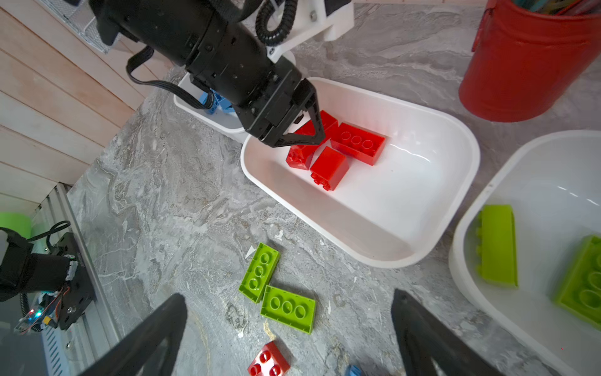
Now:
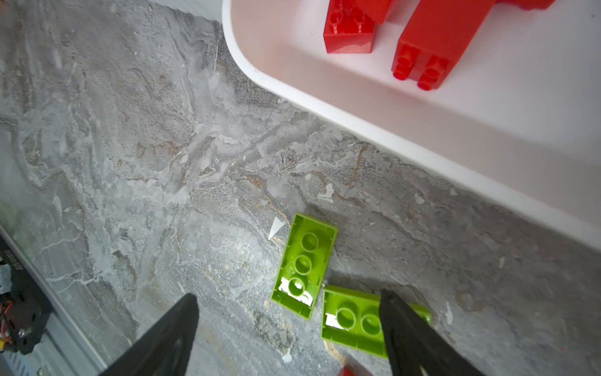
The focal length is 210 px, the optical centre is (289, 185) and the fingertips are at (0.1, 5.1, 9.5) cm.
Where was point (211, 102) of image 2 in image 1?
[231, 180]
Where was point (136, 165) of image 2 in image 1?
[181, 208]
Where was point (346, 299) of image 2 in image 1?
[278, 293]
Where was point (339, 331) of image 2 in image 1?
[270, 311]
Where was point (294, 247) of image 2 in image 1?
[256, 261]
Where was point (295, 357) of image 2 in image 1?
[245, 334]
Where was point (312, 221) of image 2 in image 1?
[267, 247]
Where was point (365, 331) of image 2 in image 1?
[283, 311]
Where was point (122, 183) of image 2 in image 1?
[170, 217]
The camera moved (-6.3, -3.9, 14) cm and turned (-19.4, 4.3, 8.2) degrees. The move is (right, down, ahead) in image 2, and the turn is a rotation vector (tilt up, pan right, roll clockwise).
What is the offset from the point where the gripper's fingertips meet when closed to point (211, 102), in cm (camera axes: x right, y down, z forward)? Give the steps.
In image 1: (231, 180)
Lens distortion: small, but non-square pixels can throw off triangulation
Depth: about 20.0 cm
Right of the camera: about -7.4 cm
Down from the camera: about -7.4 cm
Offset = (right, down, depth) - fingertips = (-7.4, -7.4, 20.0) - (0.1, 5.1, 9.5) = (-7.5, -12.5, 10.5) cm
Between the fingers? no
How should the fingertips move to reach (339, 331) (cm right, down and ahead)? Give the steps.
In image 1: (270, 311)
Lens distortion: small
With the camera's turn undone = (270, 311) rotated by (19.4, -4.3, -8.2) degrees = (269, 231)
Shift in y = 231 - 331 = -100 px
Pixels from centre = 231 - 185 = 46 px
Depth = (focal length * move down - pixels from centre * move ahead) / shift = (210 * (-3.9) - 46 * 14) / (-100) = (-819 - 644) / (-100) = -1463 / (-100) = 14.6 cm
Right of the camera: about 3.5 cm
Down from the camera: about 9.5 cm
Offset = (right, down, depth) - fingertips = (3.5, 9.5, 14.6) - (0.1, 5.1, 9.5) = (3.4, 4.4, 5.1) cm
Between the fingers? no
